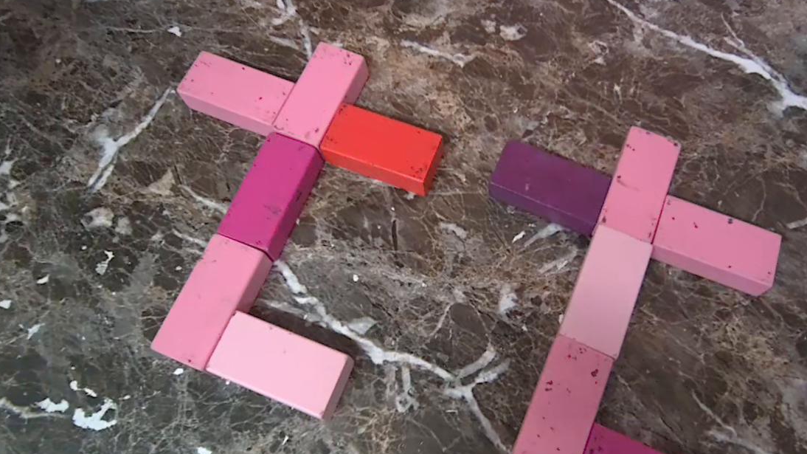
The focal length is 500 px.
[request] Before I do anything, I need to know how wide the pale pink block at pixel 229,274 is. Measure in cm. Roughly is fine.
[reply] It's about 3 cm across.
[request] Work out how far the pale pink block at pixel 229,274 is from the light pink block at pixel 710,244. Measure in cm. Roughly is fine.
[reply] My estimate is 24 cm.
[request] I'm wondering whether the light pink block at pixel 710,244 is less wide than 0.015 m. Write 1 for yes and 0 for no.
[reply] 0
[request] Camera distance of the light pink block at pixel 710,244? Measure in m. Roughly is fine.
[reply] About 0.25 m.
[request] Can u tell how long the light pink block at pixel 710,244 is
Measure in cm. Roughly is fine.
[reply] Roughly 6 cm at its longest.
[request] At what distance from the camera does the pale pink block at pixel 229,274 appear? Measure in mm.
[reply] It's about 247 mm away.
